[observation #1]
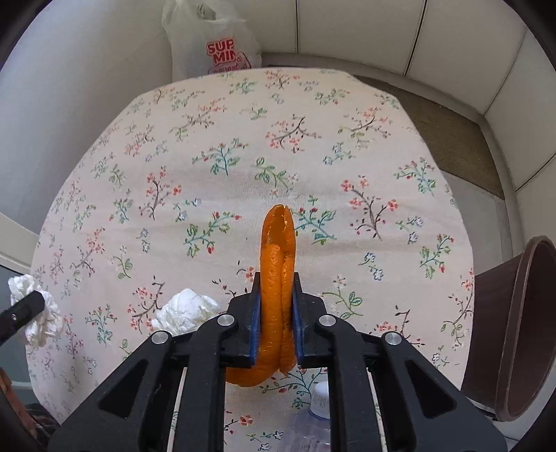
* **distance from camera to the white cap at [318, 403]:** 9.2 cm
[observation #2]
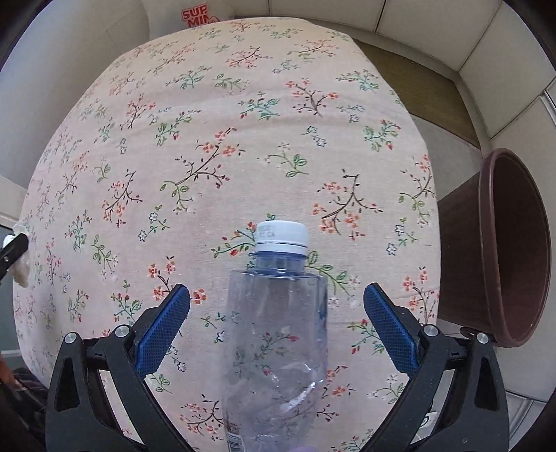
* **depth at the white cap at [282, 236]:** 11.5 cm
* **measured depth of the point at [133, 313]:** 14.2 cm
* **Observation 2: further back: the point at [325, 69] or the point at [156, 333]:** The point at [325, 69]
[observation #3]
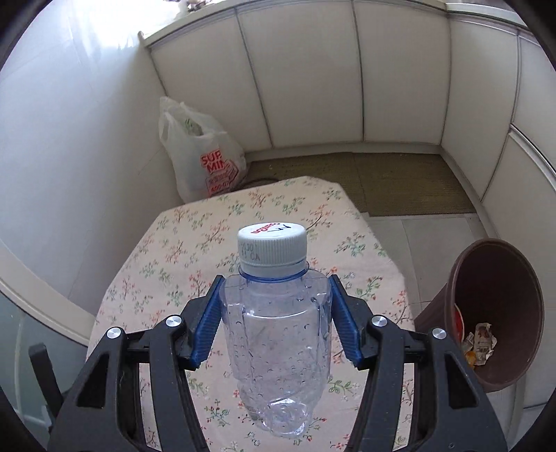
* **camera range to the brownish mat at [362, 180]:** 80.4 cm
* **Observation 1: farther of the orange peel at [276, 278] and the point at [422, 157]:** The point at [422, 157]
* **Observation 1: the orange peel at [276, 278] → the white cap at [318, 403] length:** 8.3 cm
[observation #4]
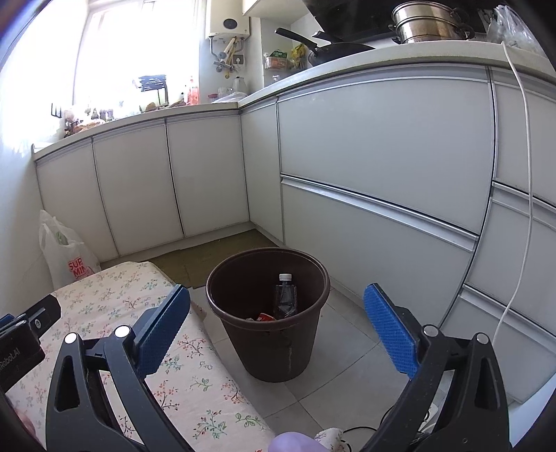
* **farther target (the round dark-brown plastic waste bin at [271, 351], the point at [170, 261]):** The point at [170, 261]
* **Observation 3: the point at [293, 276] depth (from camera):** 9.7 cm
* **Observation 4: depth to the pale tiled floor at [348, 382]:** 43.4 cm
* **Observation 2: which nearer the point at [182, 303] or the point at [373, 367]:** The point at [182, 303]
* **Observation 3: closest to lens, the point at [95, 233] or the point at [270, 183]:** The point at [95, 233]
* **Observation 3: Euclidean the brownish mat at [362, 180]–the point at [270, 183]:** 38.5 cm
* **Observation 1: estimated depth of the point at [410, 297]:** 14.4 cm
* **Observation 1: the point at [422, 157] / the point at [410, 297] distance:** 15.0 cm
